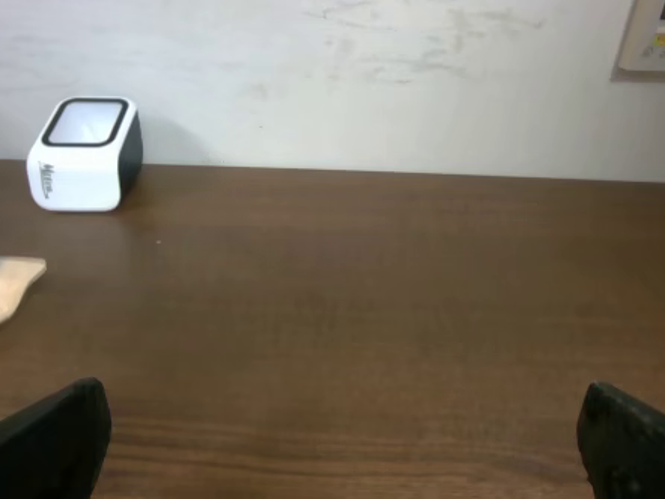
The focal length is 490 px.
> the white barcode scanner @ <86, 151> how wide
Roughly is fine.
5 in
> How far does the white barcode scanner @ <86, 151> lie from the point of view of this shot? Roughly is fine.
Roughly 19 in from the viewpoint.
